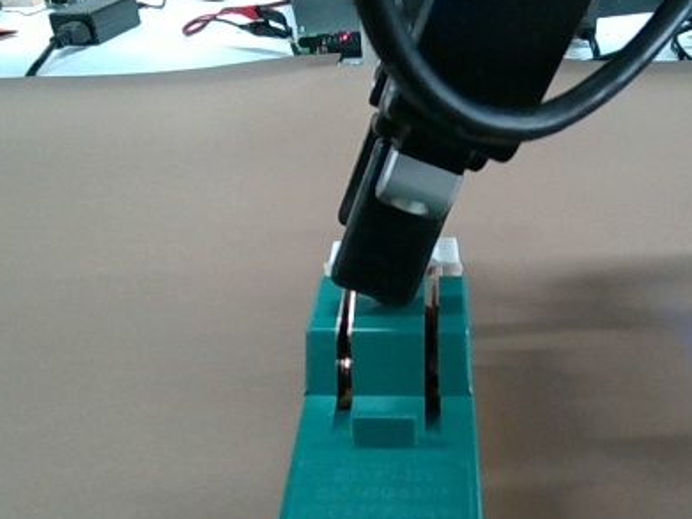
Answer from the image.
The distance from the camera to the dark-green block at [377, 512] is 13.7 centimetres.
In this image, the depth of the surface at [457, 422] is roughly 15.8 centimetres.
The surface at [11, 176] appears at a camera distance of 41.3 centimetres.
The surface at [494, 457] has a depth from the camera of 18.8 centimetres.
